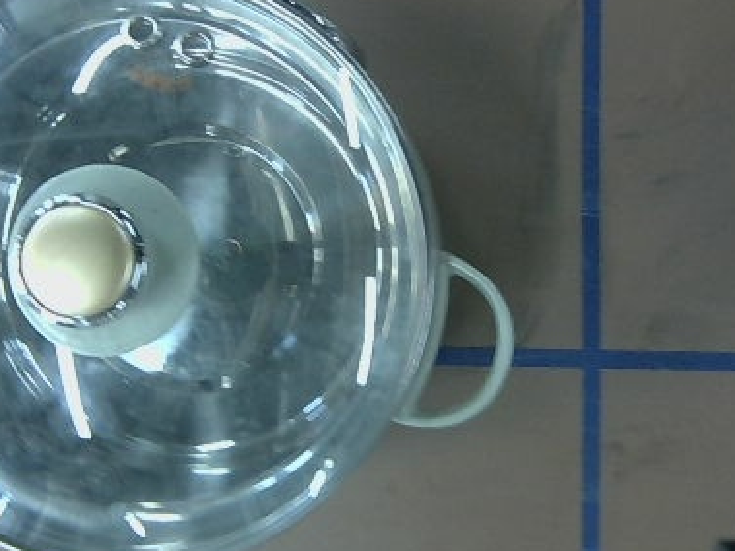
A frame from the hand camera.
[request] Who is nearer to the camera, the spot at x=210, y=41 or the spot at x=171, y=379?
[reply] The spot at x=210, y=41
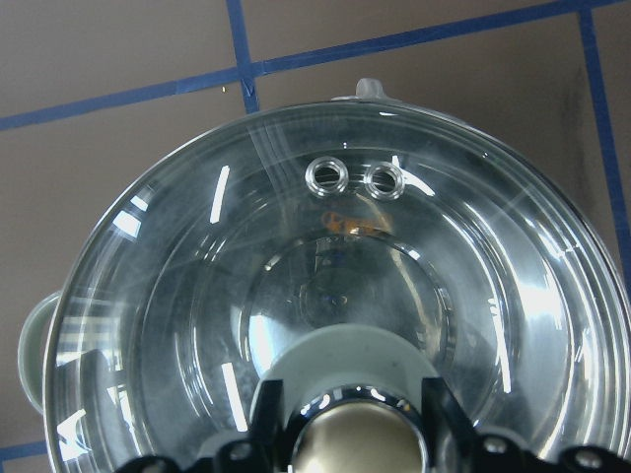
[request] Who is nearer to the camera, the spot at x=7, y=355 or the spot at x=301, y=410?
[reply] The spot at x=301, y=410
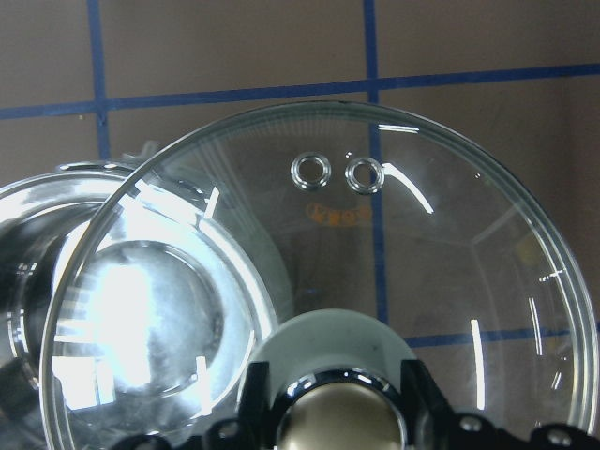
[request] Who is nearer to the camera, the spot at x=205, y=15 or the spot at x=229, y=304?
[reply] The spot at x=229, y=304
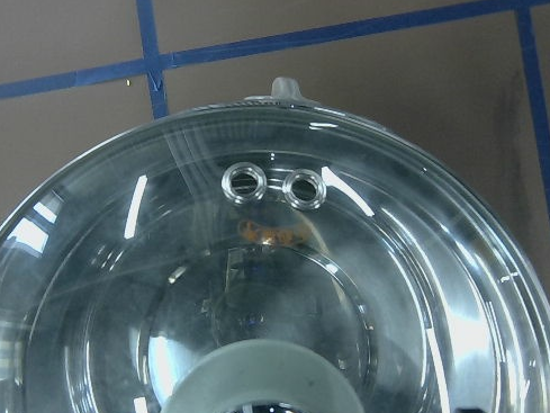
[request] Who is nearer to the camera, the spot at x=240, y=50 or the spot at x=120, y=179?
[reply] The spot at x=120, y=179
